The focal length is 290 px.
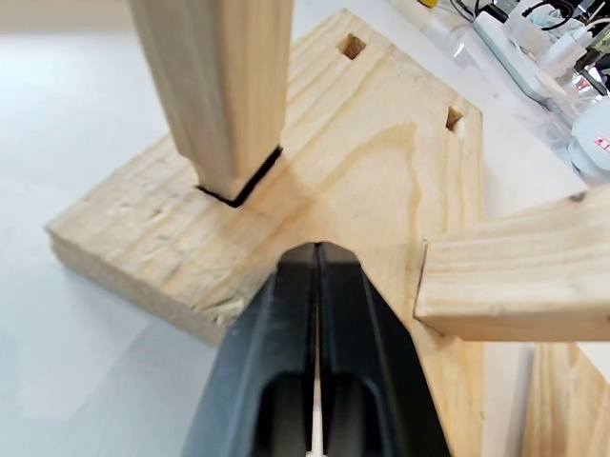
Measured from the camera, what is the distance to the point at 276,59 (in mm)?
75

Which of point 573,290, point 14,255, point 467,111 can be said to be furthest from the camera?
point 467,111

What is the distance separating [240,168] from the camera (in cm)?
8.7

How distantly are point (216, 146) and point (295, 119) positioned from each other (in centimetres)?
6.5

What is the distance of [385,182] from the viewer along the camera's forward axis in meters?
0.136

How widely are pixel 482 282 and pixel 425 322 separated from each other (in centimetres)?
2.6

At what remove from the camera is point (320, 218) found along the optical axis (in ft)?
0.371

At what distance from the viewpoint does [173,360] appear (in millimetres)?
97

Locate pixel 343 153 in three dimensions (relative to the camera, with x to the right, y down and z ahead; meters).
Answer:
(0.016, -0.041, 0.134)

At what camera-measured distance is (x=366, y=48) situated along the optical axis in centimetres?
18.6

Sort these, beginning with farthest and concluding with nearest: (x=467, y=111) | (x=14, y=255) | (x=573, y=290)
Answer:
(x=467, y=111) > (x=14, y=255) > (x=573, y=290)

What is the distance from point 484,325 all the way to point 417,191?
70mm

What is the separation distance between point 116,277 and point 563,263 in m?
0.125

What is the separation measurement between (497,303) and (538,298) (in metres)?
0.011

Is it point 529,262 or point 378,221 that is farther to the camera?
point 378,221

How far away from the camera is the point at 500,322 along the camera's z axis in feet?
0.291

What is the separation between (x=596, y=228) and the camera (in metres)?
0.074

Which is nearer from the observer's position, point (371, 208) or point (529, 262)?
point (529, 262)

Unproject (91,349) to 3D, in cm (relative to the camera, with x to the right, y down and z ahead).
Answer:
(-6.8, 3.4, 9.0)

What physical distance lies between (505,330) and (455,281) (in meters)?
0.021

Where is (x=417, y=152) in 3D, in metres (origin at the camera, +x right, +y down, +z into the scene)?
(0.058, -0.048, 0.156)

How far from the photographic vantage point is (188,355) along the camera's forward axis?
0.099 m

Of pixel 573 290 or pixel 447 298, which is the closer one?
pixel 573 290
